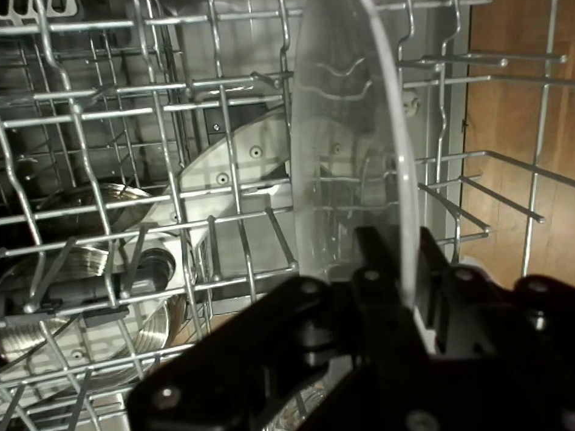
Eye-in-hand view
estimated 3D distance, the spot at (319, 290) to the spot at (380, 232) (mm): 52
estimated 3D distance, the spot at (204, 191) to the spot at (421, 149) (mm): 504
estimated 3D distance, the spot at (563, 41) to the spot at (180, 203) (mm): 971
the spot at (204, 191) depth (mm): 311
the spot at (319, 290) depth (mm): 122
